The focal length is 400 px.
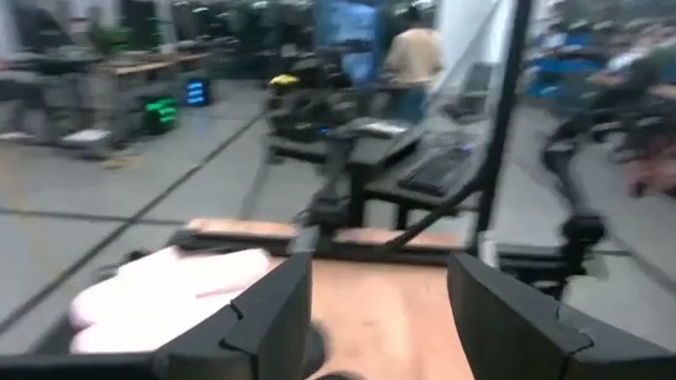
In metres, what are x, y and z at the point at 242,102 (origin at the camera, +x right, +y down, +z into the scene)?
(-1.511, -1.382, 6.411)

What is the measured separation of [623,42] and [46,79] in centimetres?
658.4

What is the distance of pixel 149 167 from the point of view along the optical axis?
13.084ft

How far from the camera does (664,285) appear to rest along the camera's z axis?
2569 mm

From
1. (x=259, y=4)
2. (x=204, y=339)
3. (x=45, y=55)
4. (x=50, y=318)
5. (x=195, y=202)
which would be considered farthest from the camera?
(x=259, y=4)

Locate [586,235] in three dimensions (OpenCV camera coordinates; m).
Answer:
(0.577, 0.106, 0.907)

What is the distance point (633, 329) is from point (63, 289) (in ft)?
10.271

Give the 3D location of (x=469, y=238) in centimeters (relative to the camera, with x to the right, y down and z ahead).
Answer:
(32.4, 11.9, 97.4)

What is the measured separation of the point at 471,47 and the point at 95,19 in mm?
4976

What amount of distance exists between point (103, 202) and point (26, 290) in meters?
1.168

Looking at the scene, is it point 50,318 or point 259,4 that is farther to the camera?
point 259,4

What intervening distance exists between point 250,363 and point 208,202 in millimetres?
3404

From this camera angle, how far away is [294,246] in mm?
980

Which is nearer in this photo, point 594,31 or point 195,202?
point 195,202

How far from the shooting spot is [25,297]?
2085 mm

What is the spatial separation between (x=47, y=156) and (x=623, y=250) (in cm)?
533.0

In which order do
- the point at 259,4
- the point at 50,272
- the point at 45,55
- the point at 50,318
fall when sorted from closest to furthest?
the point at 50,318 < the point at 50,272 < the point at 45,55 < the point at 259,4

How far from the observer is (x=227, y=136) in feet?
16.855

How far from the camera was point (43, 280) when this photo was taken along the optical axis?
2.229 metres

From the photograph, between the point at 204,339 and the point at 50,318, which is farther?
the point at 50,318

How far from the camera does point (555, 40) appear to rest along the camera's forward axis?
558.9 centimetres

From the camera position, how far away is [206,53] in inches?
236.10

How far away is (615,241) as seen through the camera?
3.118m
